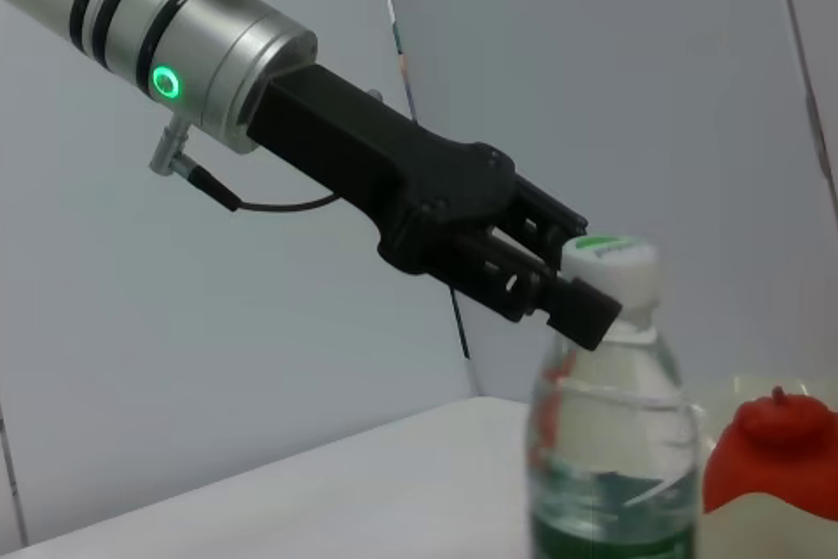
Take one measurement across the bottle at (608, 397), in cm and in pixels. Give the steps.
Actual size ≈ 5.8 cm
Opposite edges: (533, 397), (683, 397)
Apparent size = 683 - 533 = 150 px
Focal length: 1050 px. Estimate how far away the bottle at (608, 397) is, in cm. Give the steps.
Depth = focal length * actual size / apparent size = 1050 * 5.8 / 150 = 40.6 cm
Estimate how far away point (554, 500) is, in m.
0.418
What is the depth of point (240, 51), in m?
0.429
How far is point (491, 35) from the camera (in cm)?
86.2
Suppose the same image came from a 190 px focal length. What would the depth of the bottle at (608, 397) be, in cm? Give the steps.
Depth = focal length * actual size / apparent size = 190 * 5.8 / 150 = 7.3 cm
